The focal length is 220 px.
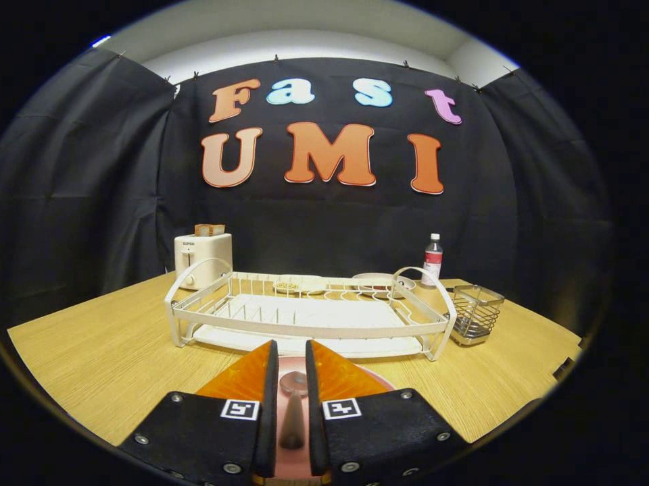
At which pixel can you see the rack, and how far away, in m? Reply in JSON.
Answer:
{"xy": [310, 317], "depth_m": 0.404}

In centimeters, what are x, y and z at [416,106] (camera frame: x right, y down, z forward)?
(47.6, -74.9, 79.6)

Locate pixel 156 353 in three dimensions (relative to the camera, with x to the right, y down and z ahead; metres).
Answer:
(-0.228, 0.179, 0.204)

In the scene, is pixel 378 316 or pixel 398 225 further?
pixel 398 225

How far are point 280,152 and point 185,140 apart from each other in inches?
20.33

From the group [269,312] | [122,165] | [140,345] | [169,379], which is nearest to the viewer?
[169,379]

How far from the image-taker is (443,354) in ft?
0.876

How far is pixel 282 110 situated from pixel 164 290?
944 mm

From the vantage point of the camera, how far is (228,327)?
248mm

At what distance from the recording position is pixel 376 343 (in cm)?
30.1

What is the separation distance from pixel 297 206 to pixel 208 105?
804 millimetres

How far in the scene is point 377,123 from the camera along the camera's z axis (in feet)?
2.664

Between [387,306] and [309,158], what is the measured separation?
2.252ft

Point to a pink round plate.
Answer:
[297,459]

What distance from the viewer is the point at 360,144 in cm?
82.0

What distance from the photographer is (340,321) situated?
15.45 inches

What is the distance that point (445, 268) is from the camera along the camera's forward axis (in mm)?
855

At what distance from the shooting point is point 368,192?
0.840m

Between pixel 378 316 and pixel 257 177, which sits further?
pixel 257 177

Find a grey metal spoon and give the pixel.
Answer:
(293, 405)
